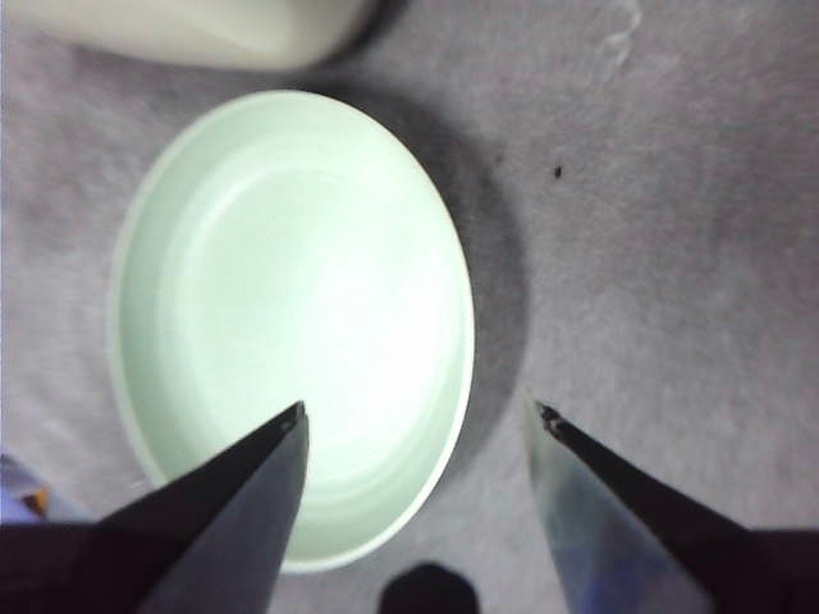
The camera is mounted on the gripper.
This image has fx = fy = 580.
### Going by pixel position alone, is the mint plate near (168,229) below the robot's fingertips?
no

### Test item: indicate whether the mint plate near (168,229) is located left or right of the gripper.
left

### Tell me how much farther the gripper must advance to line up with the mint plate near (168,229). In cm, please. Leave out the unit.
16.0

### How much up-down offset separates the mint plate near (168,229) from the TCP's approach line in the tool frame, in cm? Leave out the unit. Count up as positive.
0.5

